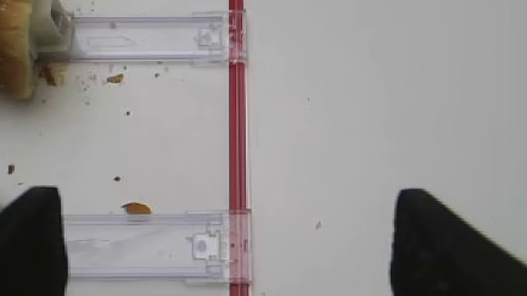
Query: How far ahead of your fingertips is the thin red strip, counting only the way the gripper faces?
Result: Approximately 0.191 m.
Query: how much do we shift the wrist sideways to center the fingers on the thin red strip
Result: 0.007 m right, approximately.
